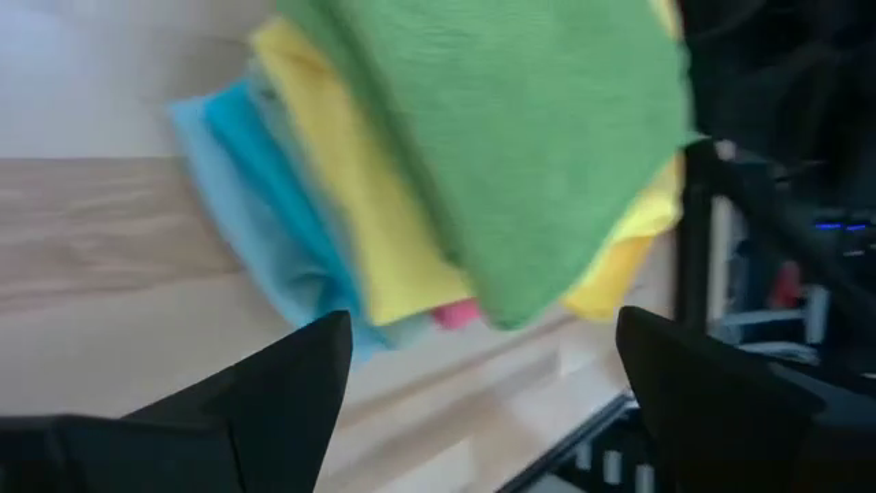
Would turning the camera to the left make the cloth near 293,281 drift toward the edge of the frame?
A. no
B. yes
Answer:
A.
Turning the camera which way, left or right, would fail to move the cloth near 293,281 toward the centre of the frame?
A. right
B. left
Answer:
A.
